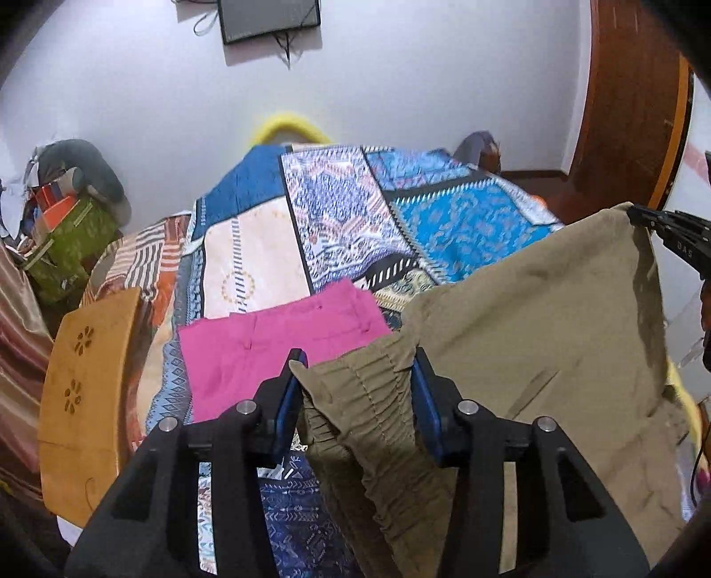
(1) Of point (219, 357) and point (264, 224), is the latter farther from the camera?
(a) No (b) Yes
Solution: b
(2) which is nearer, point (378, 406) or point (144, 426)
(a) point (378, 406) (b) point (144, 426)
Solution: a
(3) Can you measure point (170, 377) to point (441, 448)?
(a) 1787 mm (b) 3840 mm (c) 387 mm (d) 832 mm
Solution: c
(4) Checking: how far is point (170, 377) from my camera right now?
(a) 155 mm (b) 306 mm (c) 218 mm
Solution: b
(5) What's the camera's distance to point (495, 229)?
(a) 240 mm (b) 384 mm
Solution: b
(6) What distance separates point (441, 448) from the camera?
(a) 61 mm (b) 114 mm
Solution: a
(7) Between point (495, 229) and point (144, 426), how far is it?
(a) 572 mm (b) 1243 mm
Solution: a
